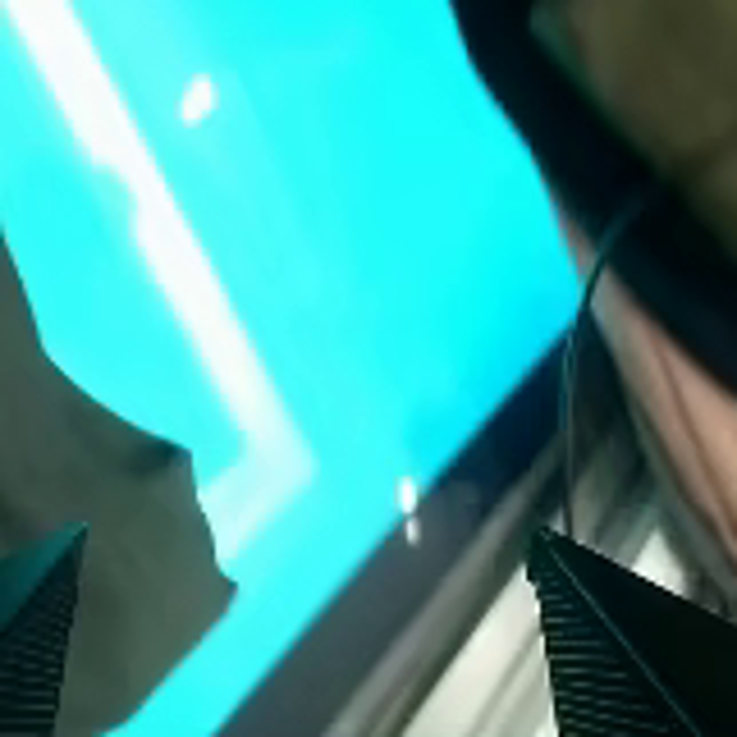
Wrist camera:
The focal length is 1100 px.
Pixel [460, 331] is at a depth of 0.50 m.
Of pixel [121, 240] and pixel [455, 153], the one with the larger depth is pixel [455, 153].
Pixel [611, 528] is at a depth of 0.57 m.
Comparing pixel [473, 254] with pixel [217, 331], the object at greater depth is pixel [473, 254].
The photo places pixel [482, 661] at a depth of 0.47 m.
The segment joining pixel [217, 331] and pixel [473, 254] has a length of 0.17 m.
